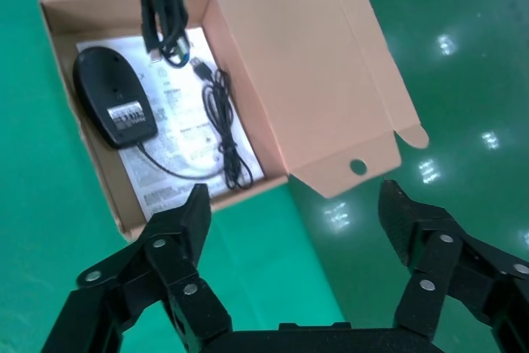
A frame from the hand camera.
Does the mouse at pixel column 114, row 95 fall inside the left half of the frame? yes
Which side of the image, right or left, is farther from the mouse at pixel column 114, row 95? right
